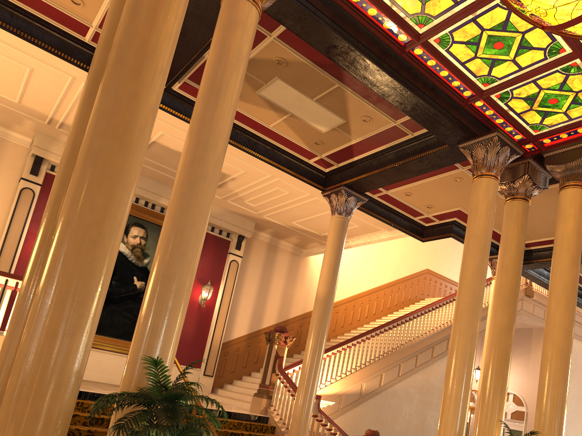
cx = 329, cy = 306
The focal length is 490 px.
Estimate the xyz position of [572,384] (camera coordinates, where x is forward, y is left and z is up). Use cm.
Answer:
(1753, -863, -277)

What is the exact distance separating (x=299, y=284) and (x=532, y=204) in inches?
294

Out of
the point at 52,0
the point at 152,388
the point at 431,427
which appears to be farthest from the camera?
the point at 431,427

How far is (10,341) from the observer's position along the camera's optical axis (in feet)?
10.7

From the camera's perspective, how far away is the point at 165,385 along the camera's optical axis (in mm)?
3207

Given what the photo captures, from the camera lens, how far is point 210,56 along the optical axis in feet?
14.1

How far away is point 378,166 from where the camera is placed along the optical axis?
27.6 ft

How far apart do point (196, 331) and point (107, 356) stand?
2.19 m

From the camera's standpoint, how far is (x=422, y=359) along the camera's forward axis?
12.5 meters

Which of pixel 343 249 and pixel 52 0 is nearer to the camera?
pixel 52 0

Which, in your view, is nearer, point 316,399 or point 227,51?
point 227,51

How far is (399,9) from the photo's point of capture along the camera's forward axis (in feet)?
17.4

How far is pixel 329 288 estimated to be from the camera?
8.98m

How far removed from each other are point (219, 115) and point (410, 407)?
31.3ft

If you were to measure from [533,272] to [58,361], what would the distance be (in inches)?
458

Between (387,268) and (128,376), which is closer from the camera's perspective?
(128,376)

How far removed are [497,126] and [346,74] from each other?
89.4 inches

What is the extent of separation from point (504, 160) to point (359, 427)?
21.9 feet

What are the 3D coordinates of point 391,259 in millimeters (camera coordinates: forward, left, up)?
(17398, -2159, 1649)

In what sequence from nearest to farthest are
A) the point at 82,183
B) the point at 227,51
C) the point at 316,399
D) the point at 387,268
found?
the point at 82,183 < the point at 227,51 < the point at 316,399 < the point at 387,268

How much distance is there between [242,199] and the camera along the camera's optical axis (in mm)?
11833

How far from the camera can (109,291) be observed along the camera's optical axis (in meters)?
11.3

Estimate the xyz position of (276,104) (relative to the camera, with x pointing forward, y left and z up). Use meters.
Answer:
(7.45, 0.85, 3.04)
